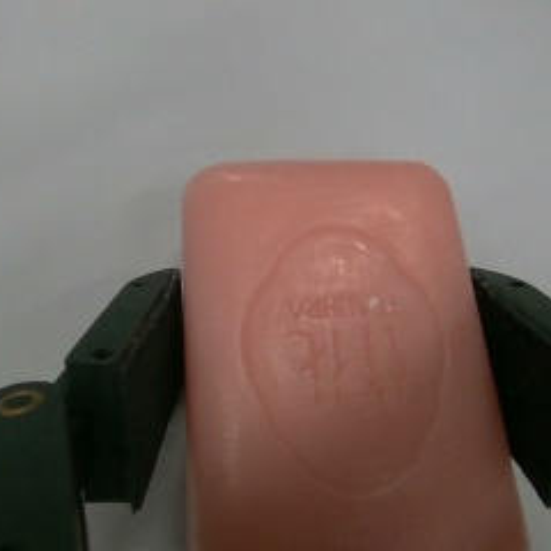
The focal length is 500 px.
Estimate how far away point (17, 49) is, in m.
0.132
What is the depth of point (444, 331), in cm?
7.5
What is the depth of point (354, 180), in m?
0.081
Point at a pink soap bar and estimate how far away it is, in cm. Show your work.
Position in the image: (347, 453)
Endpoints: (187, 357), (485, 357)
Span in the image = 485 - 187 = 298 px
Real span: about 4.5 cm
Distance from the camera = focal length * real span / span in the image = 500 * 4.5 / 298 = 7.6 cm
